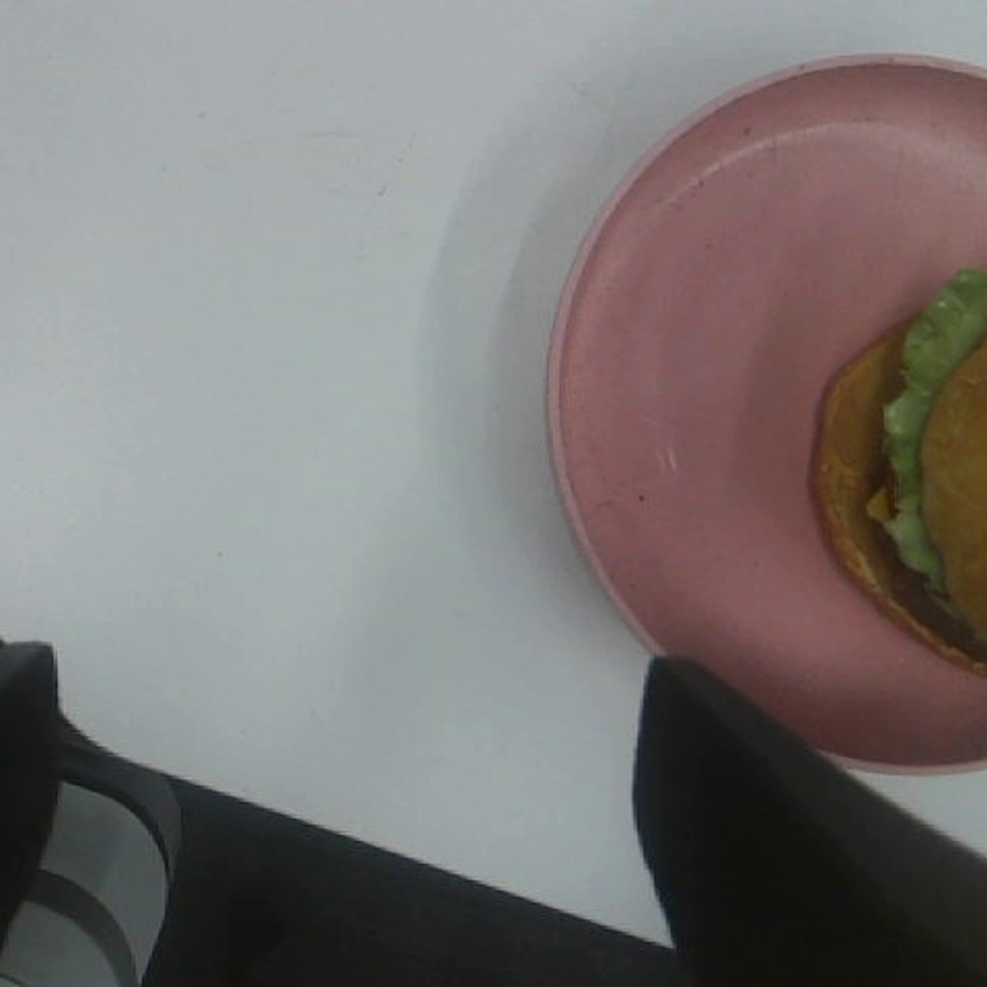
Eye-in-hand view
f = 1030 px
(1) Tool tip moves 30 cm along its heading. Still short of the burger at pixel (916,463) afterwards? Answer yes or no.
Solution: no
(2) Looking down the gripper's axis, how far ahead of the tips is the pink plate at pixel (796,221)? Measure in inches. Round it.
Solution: 8 in
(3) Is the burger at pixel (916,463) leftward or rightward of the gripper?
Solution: right
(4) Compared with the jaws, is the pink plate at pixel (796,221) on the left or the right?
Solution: right
